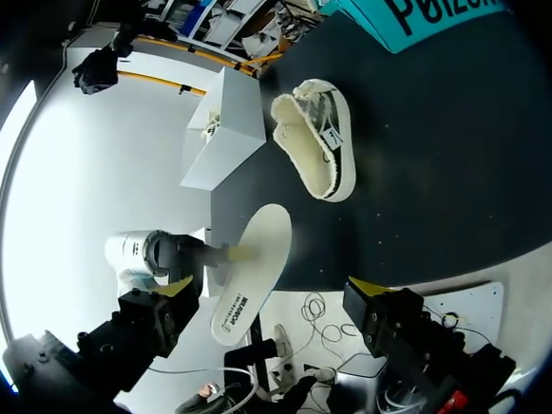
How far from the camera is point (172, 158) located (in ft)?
5.055

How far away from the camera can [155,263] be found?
0.314 meters

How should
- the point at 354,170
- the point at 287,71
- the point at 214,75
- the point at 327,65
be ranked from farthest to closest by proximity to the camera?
the point at 214,75 > the point at 287,71 > the point at 327,65 > the point at 354,170

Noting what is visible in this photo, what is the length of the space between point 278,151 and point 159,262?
0.365 metres

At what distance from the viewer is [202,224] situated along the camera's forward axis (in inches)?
62.98

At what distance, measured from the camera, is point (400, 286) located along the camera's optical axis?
0.231 m

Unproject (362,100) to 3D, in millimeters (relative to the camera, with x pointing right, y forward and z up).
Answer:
(159, 305, 196)

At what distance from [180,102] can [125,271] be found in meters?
1.925

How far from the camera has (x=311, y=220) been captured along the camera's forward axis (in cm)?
37.9

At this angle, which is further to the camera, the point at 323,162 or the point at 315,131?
the point at 323,162

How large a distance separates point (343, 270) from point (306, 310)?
1148 mm

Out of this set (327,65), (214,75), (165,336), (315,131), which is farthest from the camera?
(214,75)

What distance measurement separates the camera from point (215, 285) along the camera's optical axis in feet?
3.683

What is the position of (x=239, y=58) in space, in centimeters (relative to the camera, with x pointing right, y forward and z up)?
(-42.3, 190.0, 179.6)

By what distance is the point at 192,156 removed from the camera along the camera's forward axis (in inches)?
30.18

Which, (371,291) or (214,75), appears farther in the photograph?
(214,75)

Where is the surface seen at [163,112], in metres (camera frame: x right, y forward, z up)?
(-1.064, 1.546, 0.913)

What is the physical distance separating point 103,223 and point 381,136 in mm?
1645

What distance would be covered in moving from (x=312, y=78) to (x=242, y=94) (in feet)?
0.732

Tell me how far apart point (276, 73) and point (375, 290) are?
64.8 centimetres

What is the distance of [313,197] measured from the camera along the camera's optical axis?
382mm

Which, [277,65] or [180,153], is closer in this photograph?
[277,65]

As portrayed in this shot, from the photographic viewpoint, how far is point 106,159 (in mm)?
1149
